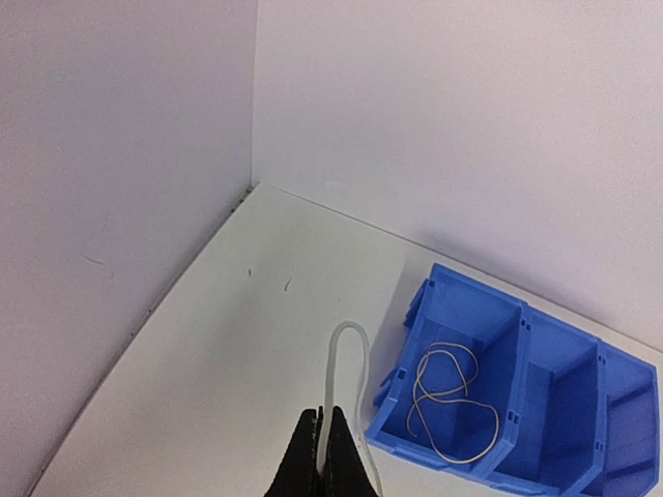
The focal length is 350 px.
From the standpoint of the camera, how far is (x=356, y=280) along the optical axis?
22.17 inches

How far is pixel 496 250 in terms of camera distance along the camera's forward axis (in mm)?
569

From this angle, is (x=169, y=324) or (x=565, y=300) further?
(x=565, y=300)

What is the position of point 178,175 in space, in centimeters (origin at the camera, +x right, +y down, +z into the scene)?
(-19.2, -9.2, 44.4)

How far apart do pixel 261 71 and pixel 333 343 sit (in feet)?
1.397

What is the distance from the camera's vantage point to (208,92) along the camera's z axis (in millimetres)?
428

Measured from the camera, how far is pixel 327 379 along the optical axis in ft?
1.478

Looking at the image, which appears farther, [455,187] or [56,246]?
[455,187]

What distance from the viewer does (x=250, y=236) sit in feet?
1.938

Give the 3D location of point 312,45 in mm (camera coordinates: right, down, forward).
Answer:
(-13, -282, 448)

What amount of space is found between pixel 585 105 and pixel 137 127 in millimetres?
546

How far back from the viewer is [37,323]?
0.899ft

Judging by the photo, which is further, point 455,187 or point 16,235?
point 455,187

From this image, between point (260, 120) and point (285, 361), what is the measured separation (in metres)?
0.392

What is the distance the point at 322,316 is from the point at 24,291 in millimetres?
391

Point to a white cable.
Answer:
(332, 362)

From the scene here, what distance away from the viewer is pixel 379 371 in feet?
1.536

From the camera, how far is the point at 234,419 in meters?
0.397
